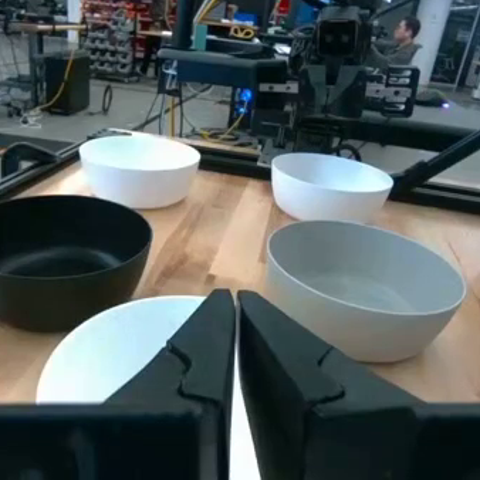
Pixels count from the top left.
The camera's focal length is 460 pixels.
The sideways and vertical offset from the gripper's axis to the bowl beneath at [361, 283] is 16.5 cm to the right and 16.2 cm down.
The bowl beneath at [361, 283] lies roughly 40.7 cm from the fingertips.
